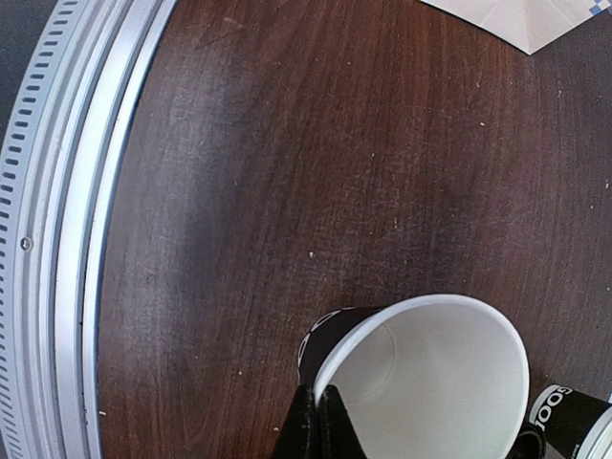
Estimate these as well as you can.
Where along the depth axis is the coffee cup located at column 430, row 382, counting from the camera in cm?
about 13.3 centimeters

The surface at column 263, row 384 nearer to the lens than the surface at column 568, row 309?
yep

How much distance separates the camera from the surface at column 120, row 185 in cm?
about 21.0 centimeters

